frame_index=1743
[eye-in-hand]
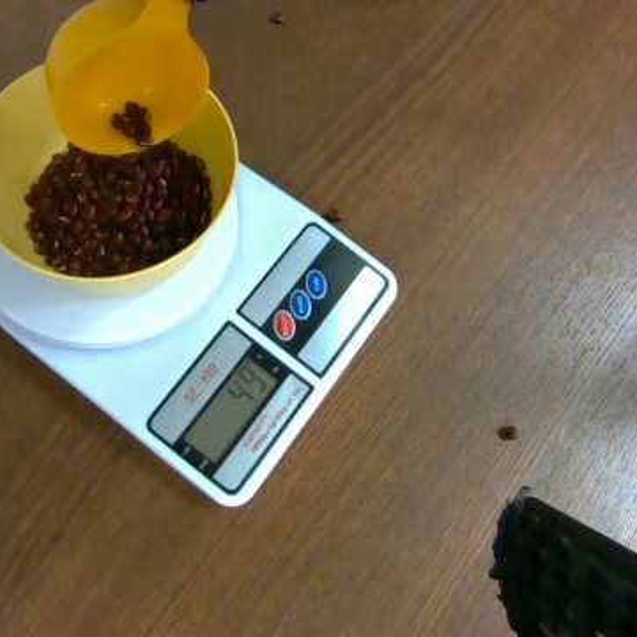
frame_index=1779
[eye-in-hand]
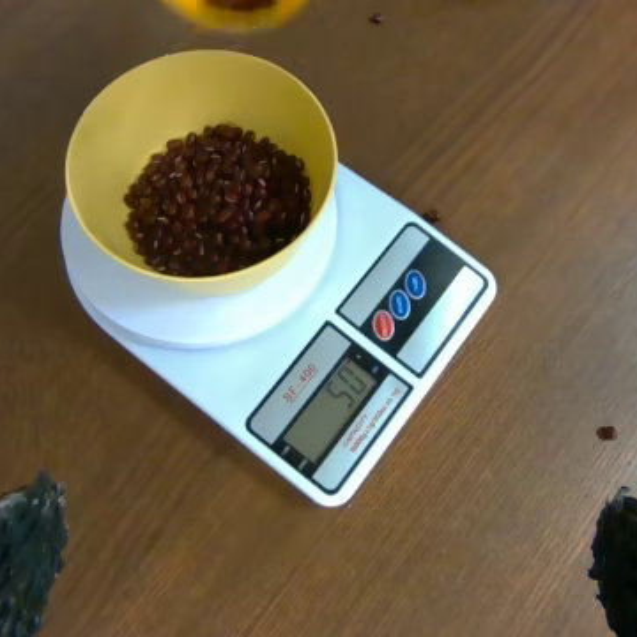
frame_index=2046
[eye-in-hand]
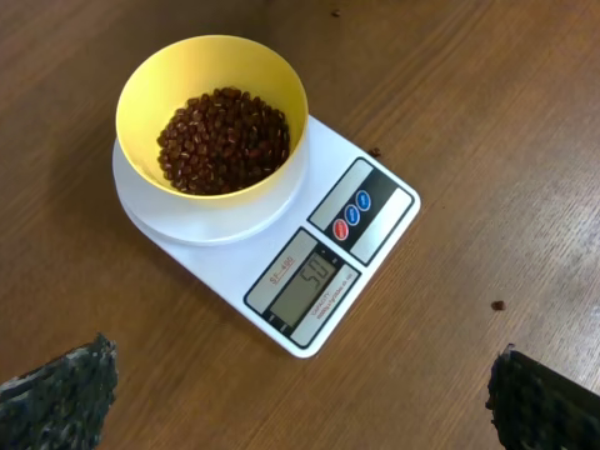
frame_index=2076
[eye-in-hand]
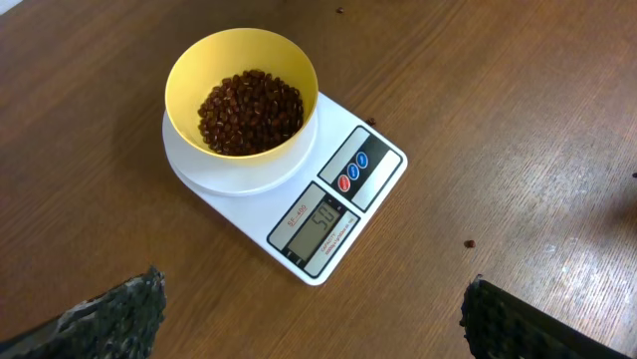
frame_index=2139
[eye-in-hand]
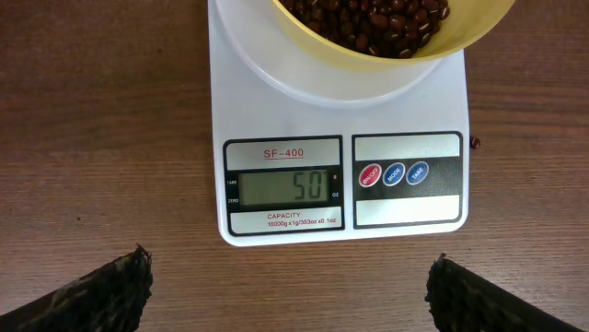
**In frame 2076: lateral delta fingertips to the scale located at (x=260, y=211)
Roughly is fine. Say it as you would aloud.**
left: two inches

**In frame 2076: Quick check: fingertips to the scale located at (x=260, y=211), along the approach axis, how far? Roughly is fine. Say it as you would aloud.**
seven inches

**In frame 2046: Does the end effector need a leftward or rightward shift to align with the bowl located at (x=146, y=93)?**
left

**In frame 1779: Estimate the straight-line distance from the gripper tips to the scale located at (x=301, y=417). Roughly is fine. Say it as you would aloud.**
seven inches

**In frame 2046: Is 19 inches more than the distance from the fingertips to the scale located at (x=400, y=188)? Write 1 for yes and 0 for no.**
1

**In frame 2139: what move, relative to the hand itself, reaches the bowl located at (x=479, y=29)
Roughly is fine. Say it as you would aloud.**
right: three inches; up: three inches; forward: two inches

